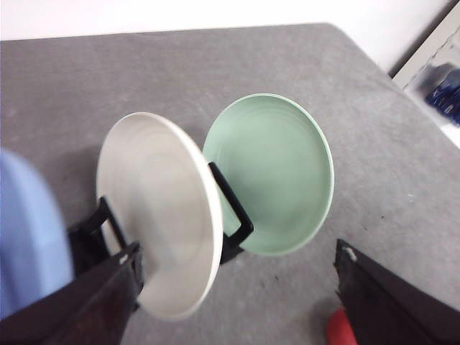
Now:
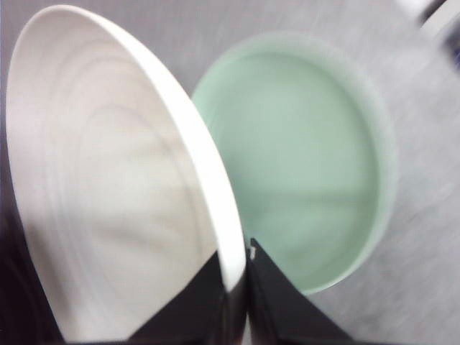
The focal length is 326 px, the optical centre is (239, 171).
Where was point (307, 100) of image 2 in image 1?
[284, 126]
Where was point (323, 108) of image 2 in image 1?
[294, 130]
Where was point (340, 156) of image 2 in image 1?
[305, 159]
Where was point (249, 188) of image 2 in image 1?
[250, 187]
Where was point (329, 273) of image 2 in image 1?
[303, 234]
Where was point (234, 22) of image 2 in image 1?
[237, 78]
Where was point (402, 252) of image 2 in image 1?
[370, 242]
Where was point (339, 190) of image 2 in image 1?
[306, 180]
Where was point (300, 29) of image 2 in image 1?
[287, 81]
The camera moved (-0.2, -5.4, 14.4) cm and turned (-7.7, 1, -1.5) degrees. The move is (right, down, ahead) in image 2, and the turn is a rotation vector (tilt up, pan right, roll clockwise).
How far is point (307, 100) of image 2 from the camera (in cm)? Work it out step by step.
In image 1: (284, 126)
Lens distortion: small
With the camera's turn undone = (284, 126) rotated by (7.7, -1, 1.5) degrees = (281, 82)
Disparity in x = 281 - 307 = -26 px
Pixels from centre = 281 - 239 = 42 px
Depth = (focal length * move right - pixels from centre * move ahead) / disparity = (326 * (-0.2) - 42 * 14.4) / (-26) = (-65.2 - 604.8) / (-26) = -670 / (-26) = 25.8 cm
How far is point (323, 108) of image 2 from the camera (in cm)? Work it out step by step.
In image 1: (294, 130)
Lens distortion: small
With the camera's turn undone = (294, 130) rotated by (7.7, -1, 1.5) degrees = (291, 86)
Disparity in x = 291 - 323 = -32 px
Pixels from centre = 291 - 239 = 52 px
Depth = (focal length * move right - pixels from centre * move ahead) / disparity = (326 * (-0.2) - 52 * 14.4) / (-32) = (-65.2 - 748.8) / (-32) = -814 / (-32) = 25.4 cm
